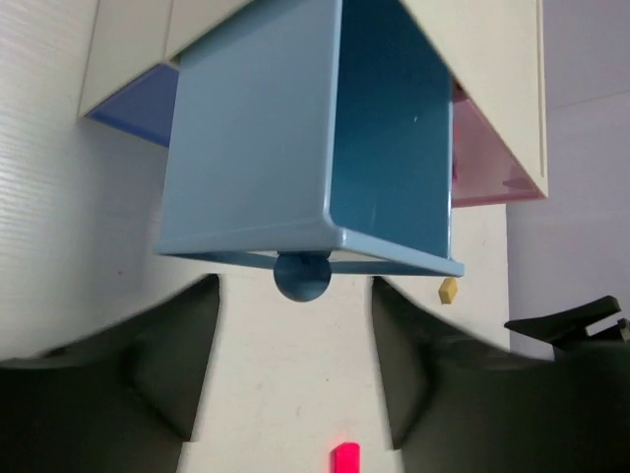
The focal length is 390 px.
[INFO] lens-to-pixel x=329, y=311 distance: 331 mm.
[INFO] distance between pixel x=110, y=293 and pixel x=306, y=217: 152 mm.
[INFO] pixel x=297, y=36 depth estimate: 97 mm.
[INFO] pixel x=110, y=293 camera distance: 195 mm.
[INFO] pixel x=374, y=377 behind pixel x=306, y=217 (depth): 295 mm.
